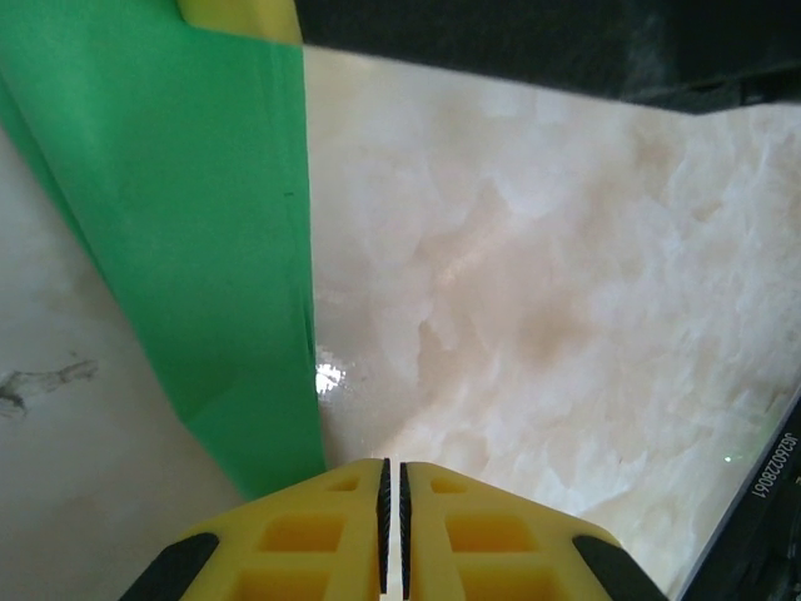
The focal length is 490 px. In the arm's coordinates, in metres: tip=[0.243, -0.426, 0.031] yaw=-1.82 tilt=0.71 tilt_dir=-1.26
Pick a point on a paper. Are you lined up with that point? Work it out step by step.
Paper: at (188, 226)
Going straight down, the gripper lands at: (355, 458)
Error right in the picture ≈ -0.033 m
Error up in the picture ≈ 0.048 m
Picture right, in the arm's axes = (cos(yaw), sin(yaw)) = (cos(-1.82), sin(-1.82)) = (-0.247, -0.969)
Picture up, in the arm's axes = (-sin(yaw), cos(yaw)) = (0.969, -0.247)
Move = error right × picture right + error up × picture up = -0.033 × (-0.247, -0.969) + 0.048 × (0.969, -0.247) = (0.055, 0.020) m
Target = tip + move = (0.243, -0.426) + (0.055, 0.020) = (0.298, -0.406) m
Length of the move = √(0.055² + 0.020²) = 0.059 m
Lined up (within 0.02 m)? 0.059 ≥ 0.02, so no
